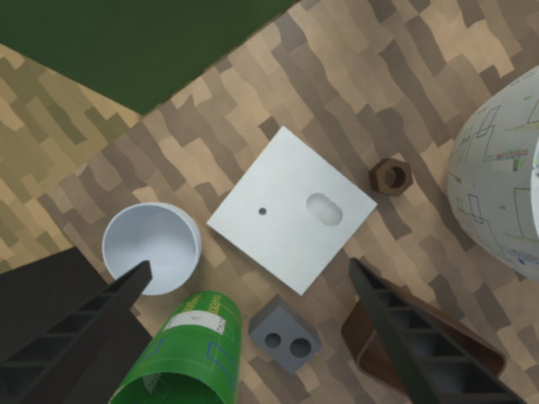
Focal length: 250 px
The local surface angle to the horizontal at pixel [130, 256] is 66 deg.
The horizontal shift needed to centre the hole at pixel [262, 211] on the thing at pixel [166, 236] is 0.115 m.
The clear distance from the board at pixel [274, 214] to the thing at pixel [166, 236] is 0.010 m.
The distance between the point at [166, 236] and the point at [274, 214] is 0.127 m.
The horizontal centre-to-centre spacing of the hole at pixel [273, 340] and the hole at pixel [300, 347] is 0.033 m.
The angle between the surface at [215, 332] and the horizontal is 89 deg.
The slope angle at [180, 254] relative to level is 0 deg.
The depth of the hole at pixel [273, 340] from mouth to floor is 0.020 m.
